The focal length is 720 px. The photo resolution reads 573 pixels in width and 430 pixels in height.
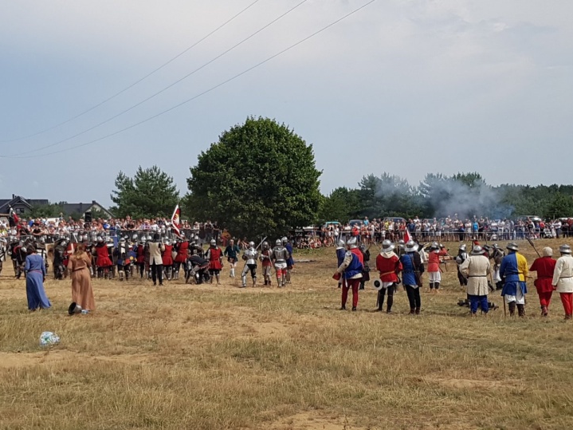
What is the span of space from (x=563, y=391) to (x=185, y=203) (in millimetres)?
45325

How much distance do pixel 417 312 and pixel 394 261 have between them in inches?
56.7

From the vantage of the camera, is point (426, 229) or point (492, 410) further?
point (426, 229)

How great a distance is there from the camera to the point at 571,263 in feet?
56.5

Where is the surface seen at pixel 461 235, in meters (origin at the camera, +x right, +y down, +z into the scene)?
(10.67, 1.26, 43.75)

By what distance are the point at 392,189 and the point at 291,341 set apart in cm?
5457

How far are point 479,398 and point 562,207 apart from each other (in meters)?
62.4

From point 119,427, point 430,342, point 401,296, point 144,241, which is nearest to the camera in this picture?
point 119,427

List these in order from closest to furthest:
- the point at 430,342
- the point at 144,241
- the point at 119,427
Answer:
1. the point at 119,427
2. the point at 430,342
3. the point at 144,241

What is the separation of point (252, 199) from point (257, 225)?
169 centimetres

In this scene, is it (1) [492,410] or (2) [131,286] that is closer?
(1) [492,410]

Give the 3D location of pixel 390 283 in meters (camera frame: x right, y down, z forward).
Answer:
(2.63, 1.74, 18.32)

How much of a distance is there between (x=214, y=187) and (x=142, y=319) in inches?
1146

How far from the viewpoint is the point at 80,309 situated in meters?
18.0

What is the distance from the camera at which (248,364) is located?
12.0 m

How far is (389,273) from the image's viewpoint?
1835 centimetres

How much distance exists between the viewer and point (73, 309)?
17917 mm

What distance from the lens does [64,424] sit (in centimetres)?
828

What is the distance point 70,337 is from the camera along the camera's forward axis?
47.4ft

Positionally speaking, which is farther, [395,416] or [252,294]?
[252,294]

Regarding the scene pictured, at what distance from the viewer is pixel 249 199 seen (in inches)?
1730

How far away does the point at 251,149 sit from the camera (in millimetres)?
45694

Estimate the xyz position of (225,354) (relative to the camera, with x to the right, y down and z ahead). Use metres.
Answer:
(-1.07, 2.44, 12.65)
